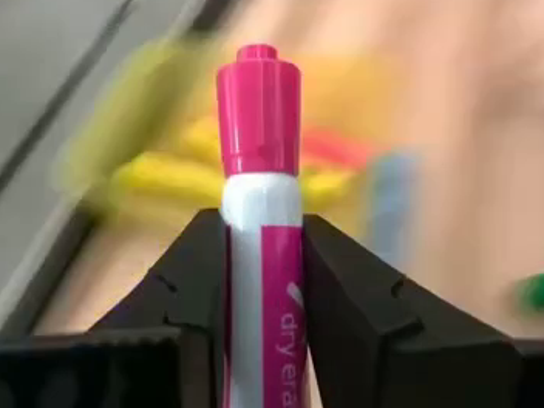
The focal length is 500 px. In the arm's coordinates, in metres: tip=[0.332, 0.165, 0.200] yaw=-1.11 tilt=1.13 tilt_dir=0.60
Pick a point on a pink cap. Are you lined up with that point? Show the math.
Pink cap: at (260, 115)
Going straight down, the gripper lands at: (268, 235)
Error right in the image ≈ 0.005 m
Error up in the image ≈ 0.008 m
Image right, in the arm's axes = (cos(yaw), sin(yaw)) = (cos(-1.11), sin(-1.11)) = (0.445, -0.896)
Image up, in the arm's axes = (-sin(yaw), cos(yaw)) = (0.896, 0.445)
Move = error right × image right + error up × image up = 0.005 × (0.445, -0.896) + 0.008 × (0.896, 0.445) = (0.009, -0.001) m
New position = tip + move = (0.332, 0.165) + (0.009, -0.001) = (0.341, 0.164) m
Length of the move = √(0.009² + (-0.001)²) = 0.009 m
Lined up (within 0.02 m)? 0.009 < 0.02, so yes
